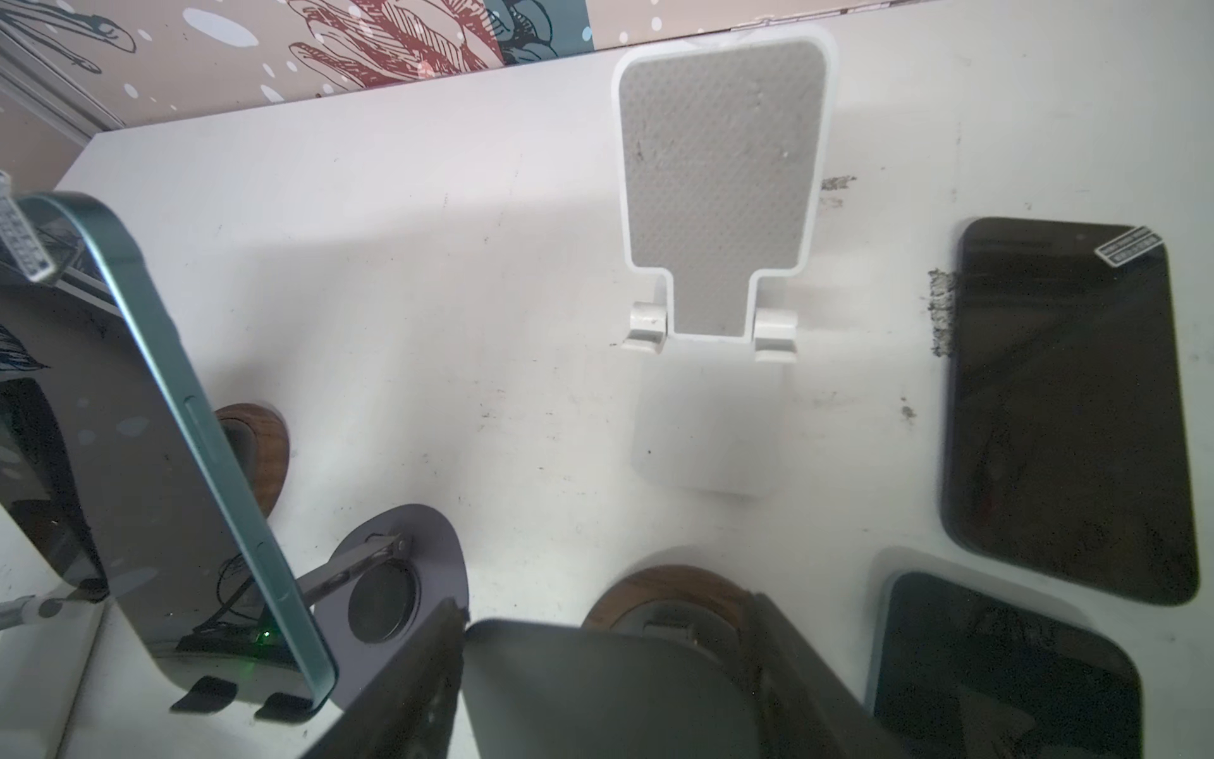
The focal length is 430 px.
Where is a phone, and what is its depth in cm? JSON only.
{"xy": [1068, 496], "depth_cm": 16.0}
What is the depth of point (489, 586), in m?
0.202
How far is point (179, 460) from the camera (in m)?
0.107
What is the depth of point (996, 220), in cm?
20.3
